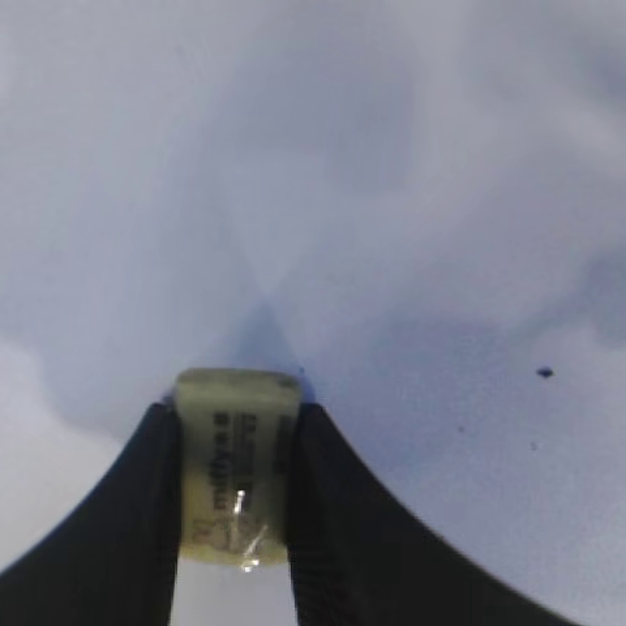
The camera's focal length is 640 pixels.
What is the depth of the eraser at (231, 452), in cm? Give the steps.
Real span ≈ 3.4 cm
Edges: (221, 564), (240, 369)
Span in pixels = √((240 - 221)² + (564 - 369)²) = 196 px
Depth = focal length × real span / span in pixels = 640 × 3.4 / 196 = 11.1 cm
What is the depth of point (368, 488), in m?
0.087
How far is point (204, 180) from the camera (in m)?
0.102
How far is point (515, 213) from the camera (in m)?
0.100
